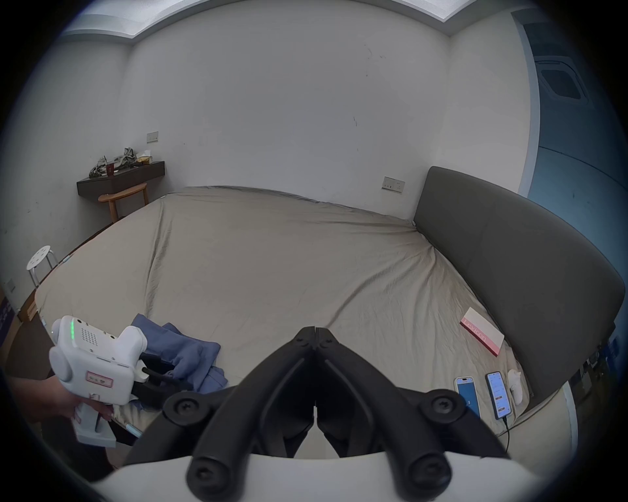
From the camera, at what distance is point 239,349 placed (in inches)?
13.96

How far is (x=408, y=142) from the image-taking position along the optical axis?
1.127m

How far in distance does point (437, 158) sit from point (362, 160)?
24.59 inches

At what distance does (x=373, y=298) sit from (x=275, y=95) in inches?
55.69

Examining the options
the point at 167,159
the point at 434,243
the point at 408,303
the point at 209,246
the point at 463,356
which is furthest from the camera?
the point at 167,159

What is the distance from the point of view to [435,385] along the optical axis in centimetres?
31.5

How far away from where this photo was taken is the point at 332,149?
120.8cm

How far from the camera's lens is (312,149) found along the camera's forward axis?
1.213 meters

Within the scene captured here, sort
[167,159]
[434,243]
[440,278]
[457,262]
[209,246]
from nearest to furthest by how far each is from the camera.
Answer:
[209,246]
[440,278]
[457,262]
[434,243]
[167,159]

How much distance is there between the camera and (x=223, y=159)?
4.103 ft

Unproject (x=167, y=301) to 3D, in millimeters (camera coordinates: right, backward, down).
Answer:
(-405, -402, 139)

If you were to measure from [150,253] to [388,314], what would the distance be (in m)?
0.882

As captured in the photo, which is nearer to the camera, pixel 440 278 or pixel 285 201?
pixel 440 278

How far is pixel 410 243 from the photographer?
1.010 m

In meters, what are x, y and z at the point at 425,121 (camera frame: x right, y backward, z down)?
(0.847, -1.020, -0.990)

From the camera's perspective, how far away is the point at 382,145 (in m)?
1.165

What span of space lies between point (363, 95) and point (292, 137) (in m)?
0.608

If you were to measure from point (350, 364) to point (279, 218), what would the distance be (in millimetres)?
975

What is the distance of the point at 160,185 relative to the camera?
1.336 m

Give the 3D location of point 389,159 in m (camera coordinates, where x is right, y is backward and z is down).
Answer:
(0.565, -1.214, -0.688)

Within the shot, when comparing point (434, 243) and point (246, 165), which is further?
point (246, 165)

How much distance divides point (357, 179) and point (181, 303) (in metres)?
1.325

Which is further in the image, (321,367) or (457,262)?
(457,262)
